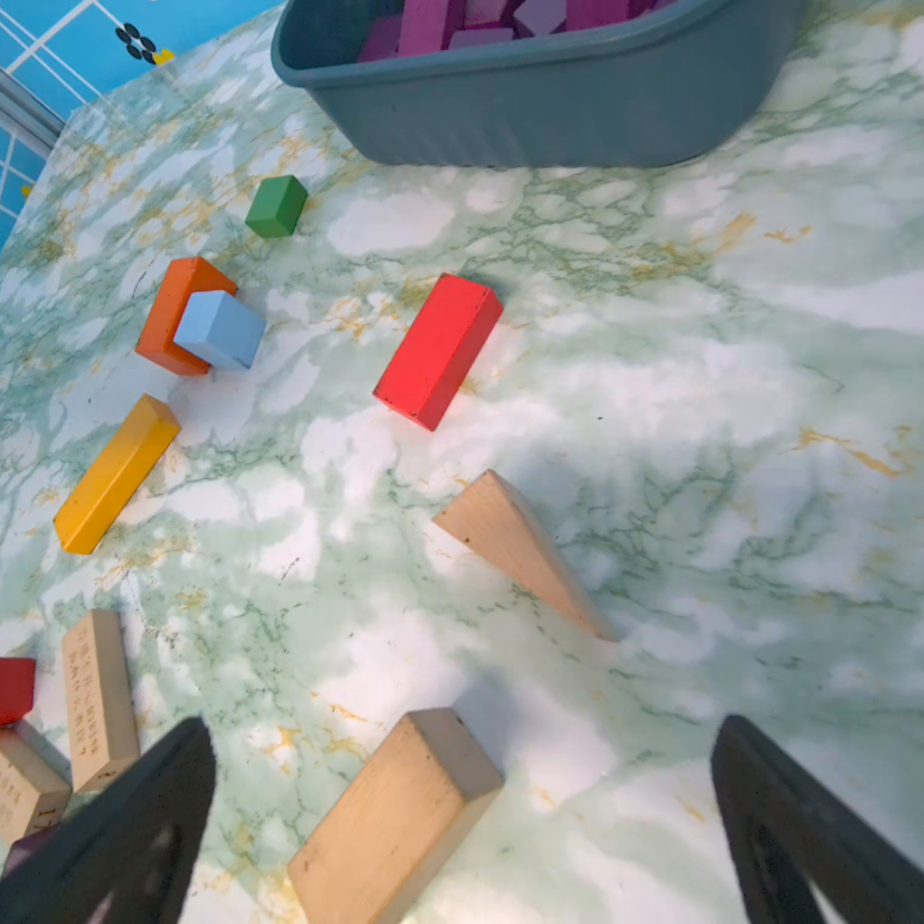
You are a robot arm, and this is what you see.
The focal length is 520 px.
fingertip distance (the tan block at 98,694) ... 23 centimeters
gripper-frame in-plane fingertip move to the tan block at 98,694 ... 16 centimeters left / 11 centimeters down
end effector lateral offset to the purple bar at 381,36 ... 4 centimeters left
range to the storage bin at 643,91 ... 18 centimeters
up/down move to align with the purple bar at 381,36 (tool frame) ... 15 centimeters up
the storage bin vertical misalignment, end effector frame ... 11 centimeters up
